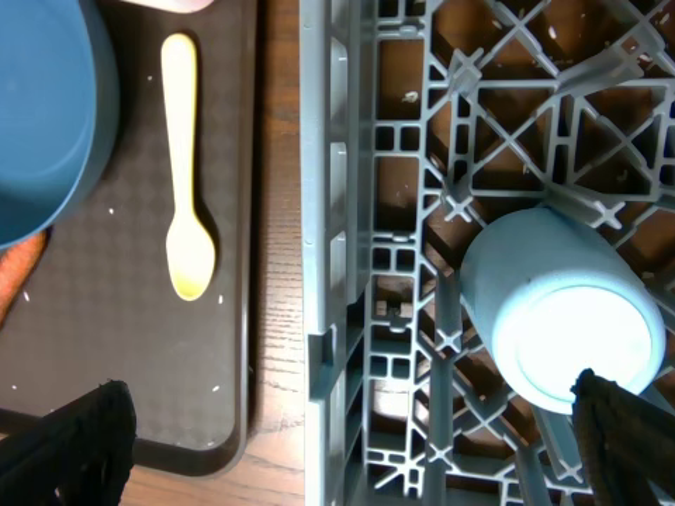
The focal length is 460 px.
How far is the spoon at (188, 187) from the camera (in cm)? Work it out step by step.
Actual span ≈ 16.1 cm
Opposite edges: (185, 35), (191, 299)
Span in pixels = √((191 - 185)² + (299 - 35)²) = 264 px
Depth = focal length · actual span / span in pixels = 460 · 16.1 / 264 = 28.1 cm
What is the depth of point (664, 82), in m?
0.212
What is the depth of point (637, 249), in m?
0.246
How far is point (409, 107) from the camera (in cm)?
25.1
